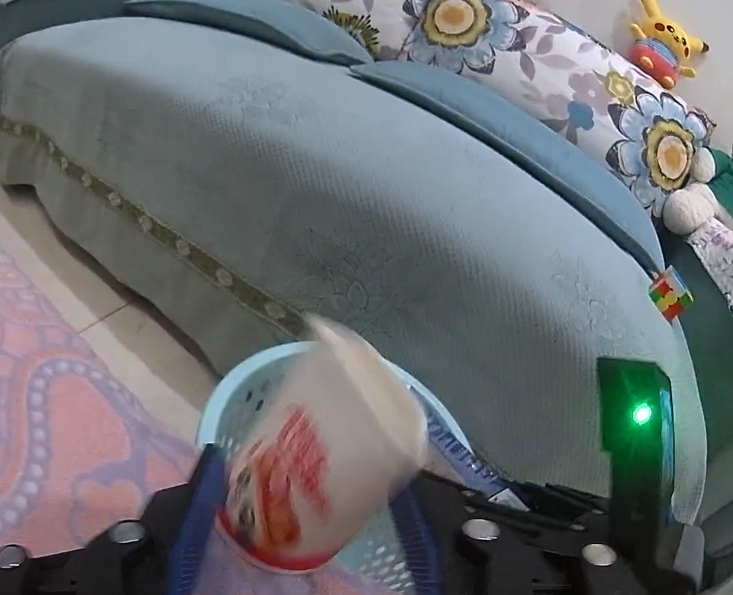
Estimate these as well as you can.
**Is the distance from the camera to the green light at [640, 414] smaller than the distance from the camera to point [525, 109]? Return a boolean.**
true

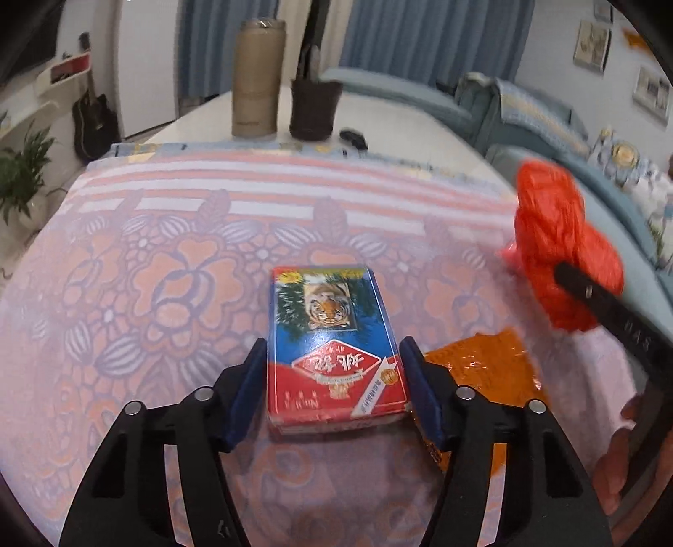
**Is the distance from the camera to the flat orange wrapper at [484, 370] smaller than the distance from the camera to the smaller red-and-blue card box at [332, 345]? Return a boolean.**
false

